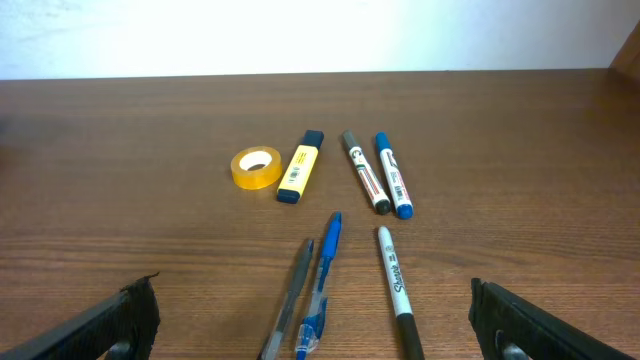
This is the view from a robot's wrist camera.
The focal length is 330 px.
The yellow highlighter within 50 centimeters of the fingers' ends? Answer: yes
